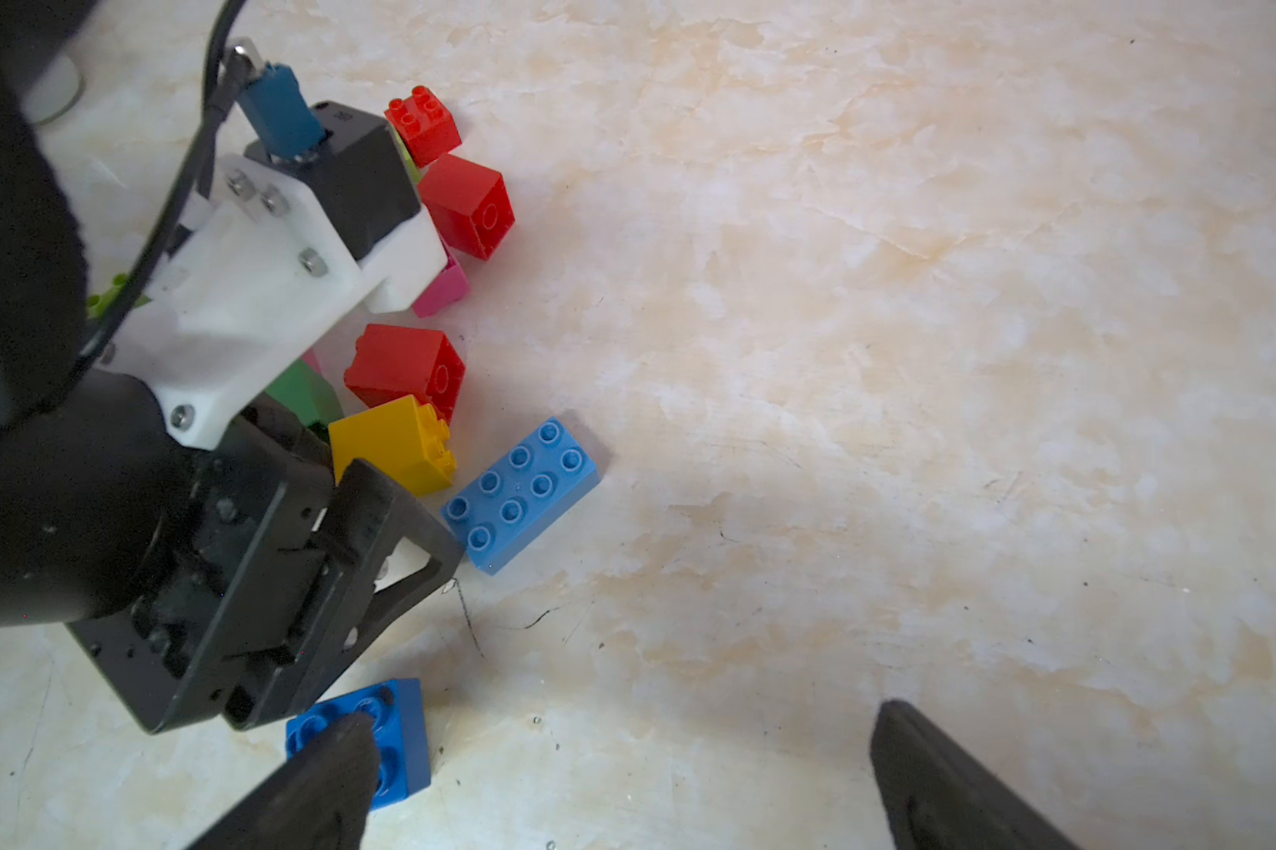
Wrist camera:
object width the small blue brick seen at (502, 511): 3.5 centimeters
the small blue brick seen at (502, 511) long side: 6.2 centimeters
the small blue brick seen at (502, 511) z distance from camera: 21.8 centimeters
